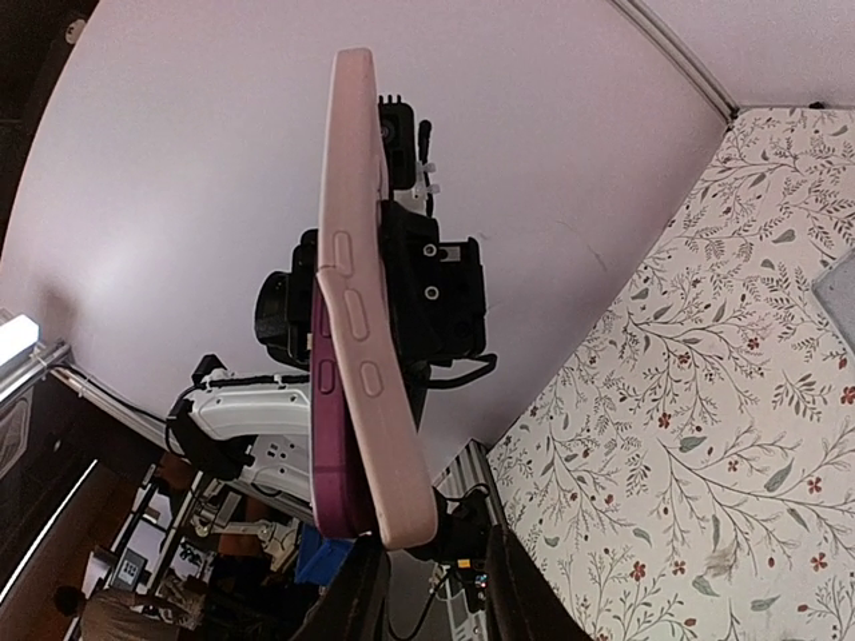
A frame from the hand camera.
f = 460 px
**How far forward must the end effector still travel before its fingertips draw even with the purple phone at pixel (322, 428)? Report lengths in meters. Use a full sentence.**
In the pointing direction, the distance still to close between the jaws and the purple phone at pixel (322, 428) is 0.008 meters.

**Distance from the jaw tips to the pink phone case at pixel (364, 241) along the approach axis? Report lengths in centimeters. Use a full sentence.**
Along the gripper's pointing direction, the pink phone case at pixel (364, 241) lies ahead of the fingertips by 3.9 centimeters.

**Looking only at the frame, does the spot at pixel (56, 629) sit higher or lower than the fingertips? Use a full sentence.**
The spot at pixel (56, 629) is lower in the frame.

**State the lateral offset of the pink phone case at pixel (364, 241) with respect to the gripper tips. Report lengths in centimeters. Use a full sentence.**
The off-center distance of the pink phone case at pixel (364, 241) from the gripper centerline is 1.6 centimeters to the left.

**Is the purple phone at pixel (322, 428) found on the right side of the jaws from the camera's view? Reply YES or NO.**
NO

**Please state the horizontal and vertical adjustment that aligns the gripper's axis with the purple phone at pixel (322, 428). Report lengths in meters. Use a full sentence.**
Move the gripper 0.023 meters to the left and 0.030 meters up.

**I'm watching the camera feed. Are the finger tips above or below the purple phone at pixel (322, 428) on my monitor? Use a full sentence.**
The finger tips appear below the purple phone at pixel (322, 428) in the frame.

